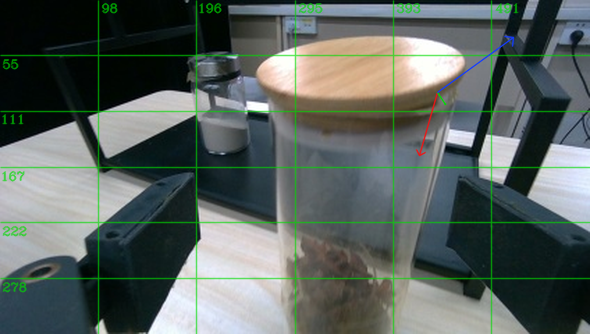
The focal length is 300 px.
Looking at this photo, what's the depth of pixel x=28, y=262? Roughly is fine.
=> ~24 cm
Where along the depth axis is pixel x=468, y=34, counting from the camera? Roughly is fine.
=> ~128 cm
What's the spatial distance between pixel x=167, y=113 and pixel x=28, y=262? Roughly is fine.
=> ~32 cm
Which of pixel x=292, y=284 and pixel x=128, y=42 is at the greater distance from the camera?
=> Pixel x=128, y=42
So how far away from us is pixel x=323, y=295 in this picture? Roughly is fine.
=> ~13 cm
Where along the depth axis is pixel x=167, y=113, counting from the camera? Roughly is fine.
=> ~51 cm
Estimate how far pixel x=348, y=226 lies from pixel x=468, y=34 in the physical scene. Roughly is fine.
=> ~150 cm
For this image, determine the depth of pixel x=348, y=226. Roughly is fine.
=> ~11 cm
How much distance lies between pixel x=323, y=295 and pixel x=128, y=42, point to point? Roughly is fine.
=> ~36 cm
